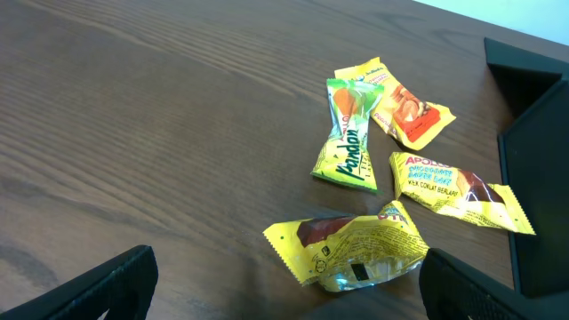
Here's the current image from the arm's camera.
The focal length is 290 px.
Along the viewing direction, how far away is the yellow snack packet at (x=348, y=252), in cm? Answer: 18.1 centimeters from the camera.
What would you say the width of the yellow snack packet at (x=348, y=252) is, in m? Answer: Probably around 0.046 meters.
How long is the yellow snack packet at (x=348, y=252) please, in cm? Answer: I'd guess 9.0 centimeters.
